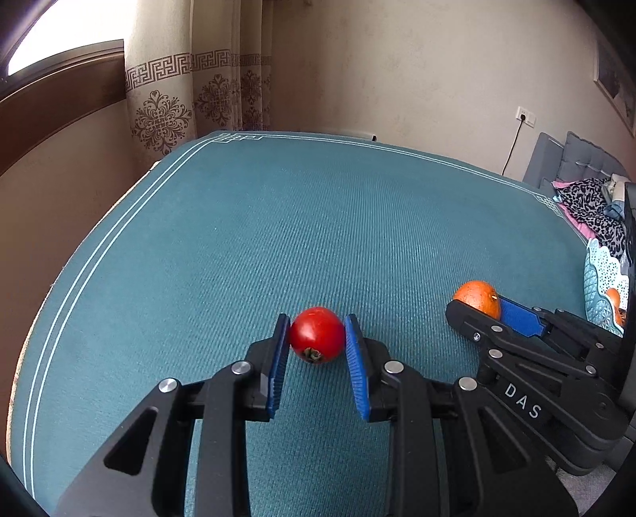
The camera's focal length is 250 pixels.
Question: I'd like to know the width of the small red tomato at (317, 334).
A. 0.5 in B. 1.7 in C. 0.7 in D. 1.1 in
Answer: D

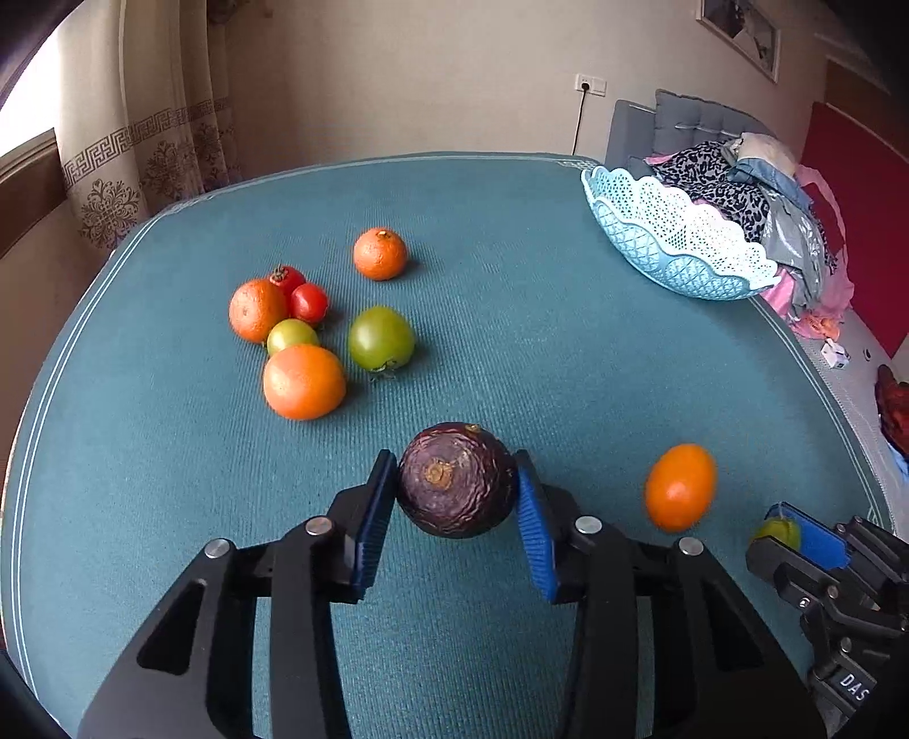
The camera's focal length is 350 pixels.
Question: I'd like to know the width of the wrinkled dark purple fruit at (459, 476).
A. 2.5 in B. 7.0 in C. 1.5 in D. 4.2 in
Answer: C

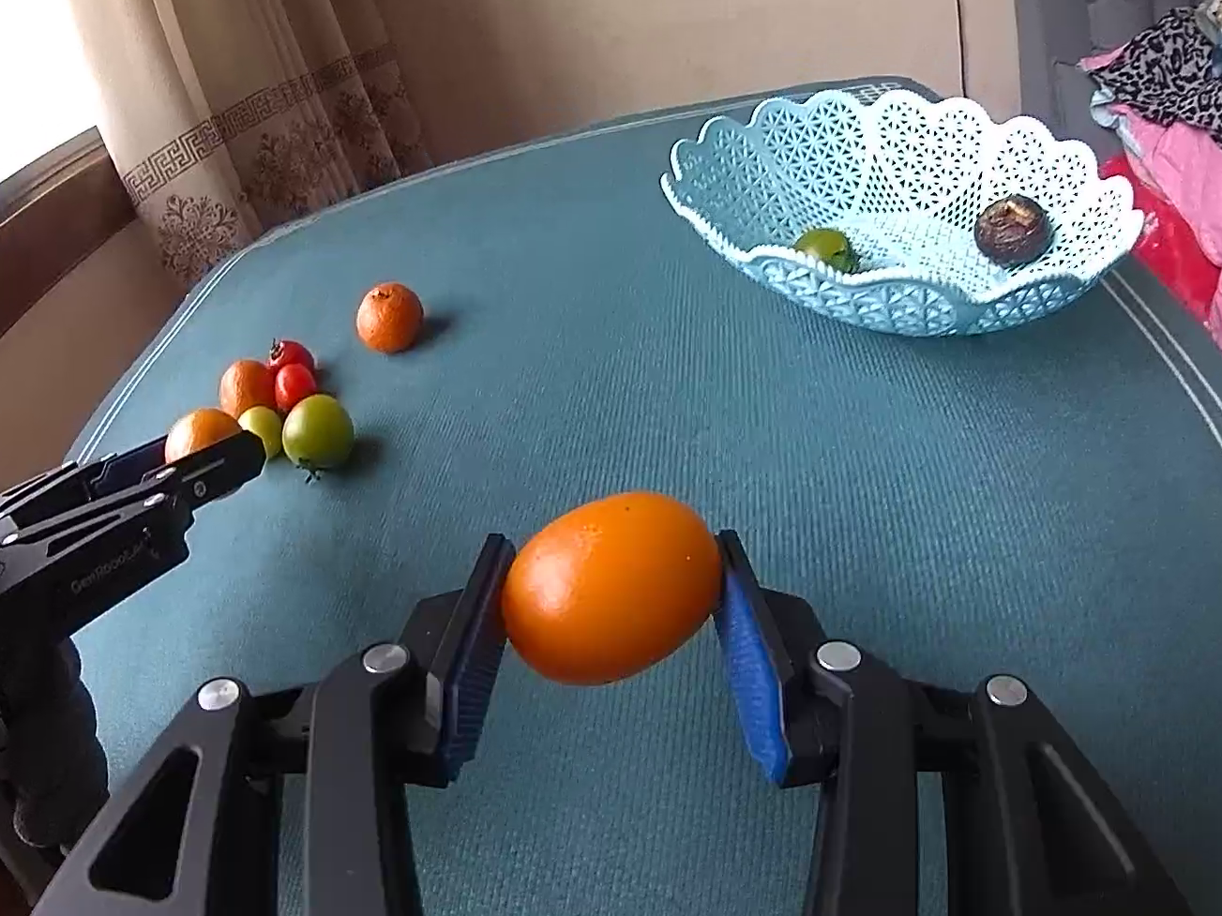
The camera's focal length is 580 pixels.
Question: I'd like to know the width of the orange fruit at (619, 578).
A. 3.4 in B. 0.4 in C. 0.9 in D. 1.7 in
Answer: D

